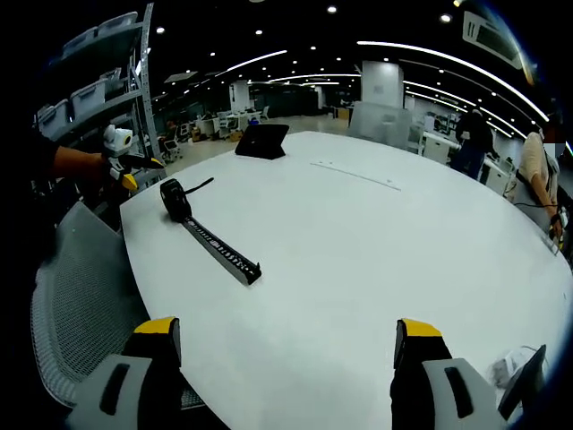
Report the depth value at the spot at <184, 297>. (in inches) 8.6 inches.
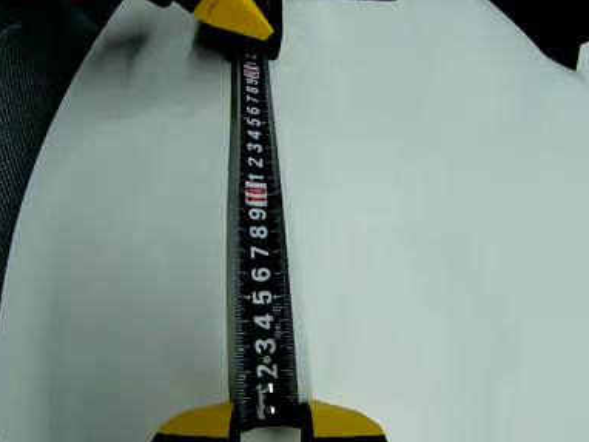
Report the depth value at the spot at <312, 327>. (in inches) 5.3 inches.
